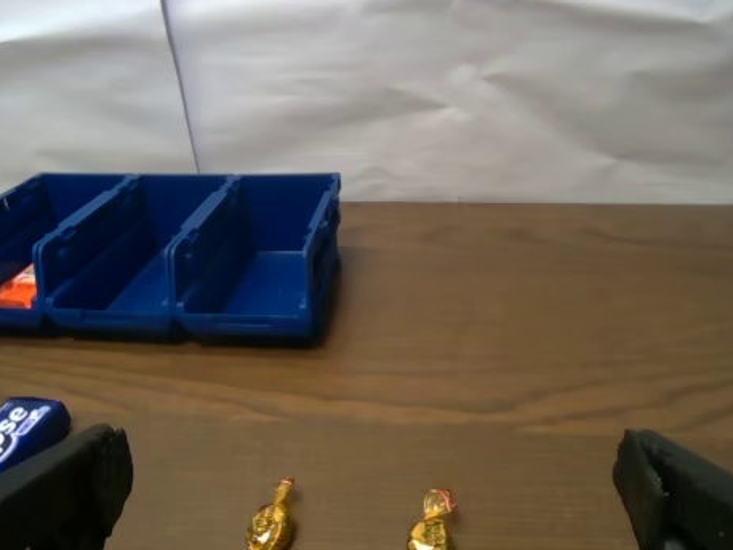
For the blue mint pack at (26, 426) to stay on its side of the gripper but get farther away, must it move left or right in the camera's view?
left

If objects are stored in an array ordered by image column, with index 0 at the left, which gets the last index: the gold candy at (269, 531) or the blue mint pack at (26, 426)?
the gold candy

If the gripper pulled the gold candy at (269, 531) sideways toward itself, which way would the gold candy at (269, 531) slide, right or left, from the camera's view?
right

